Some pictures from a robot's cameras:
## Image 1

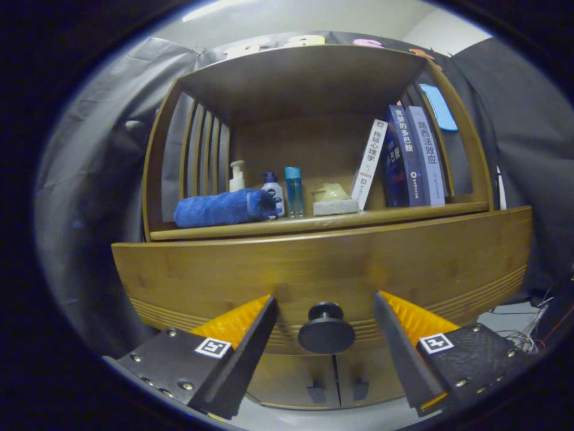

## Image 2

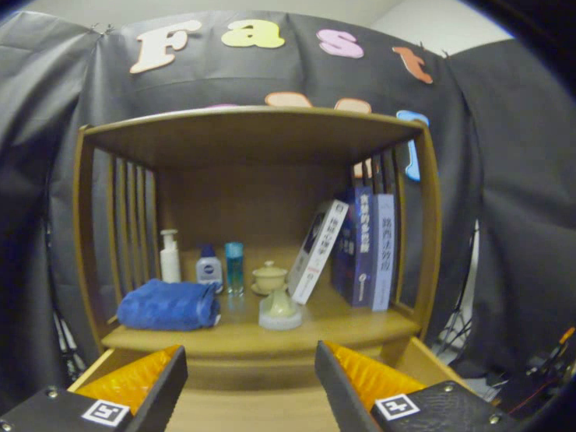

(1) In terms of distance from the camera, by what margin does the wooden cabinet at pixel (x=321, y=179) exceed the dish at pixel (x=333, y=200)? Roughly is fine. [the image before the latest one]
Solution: About 11 in further away.
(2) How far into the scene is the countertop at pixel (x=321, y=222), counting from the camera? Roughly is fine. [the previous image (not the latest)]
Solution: 8 in or so.
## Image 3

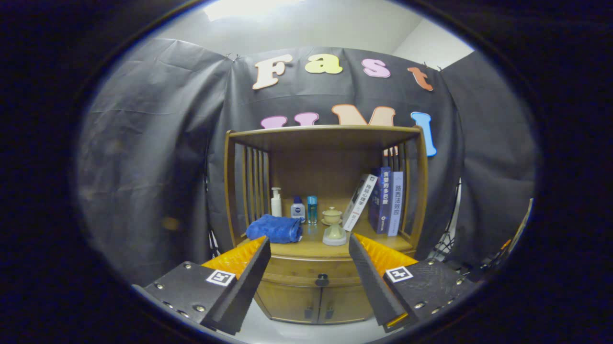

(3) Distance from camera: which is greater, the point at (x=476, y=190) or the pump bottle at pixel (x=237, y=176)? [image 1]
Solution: My answer is the pump bottle at pixel (x=237, y=176).
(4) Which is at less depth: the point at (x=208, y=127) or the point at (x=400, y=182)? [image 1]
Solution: the point at (x=400, y=182)
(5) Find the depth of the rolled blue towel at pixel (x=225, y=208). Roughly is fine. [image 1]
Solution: Roughly 12 in from the viewpoint.
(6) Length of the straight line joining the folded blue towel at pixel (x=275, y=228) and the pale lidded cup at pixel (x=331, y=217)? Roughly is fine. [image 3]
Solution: Straight line: 9 in.
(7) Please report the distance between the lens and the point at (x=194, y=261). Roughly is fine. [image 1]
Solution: Somewhere near 6 in.
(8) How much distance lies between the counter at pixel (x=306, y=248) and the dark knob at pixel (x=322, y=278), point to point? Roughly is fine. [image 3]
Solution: Looks like 5 in.
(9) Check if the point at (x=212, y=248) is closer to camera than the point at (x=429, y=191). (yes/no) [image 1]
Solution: Yes
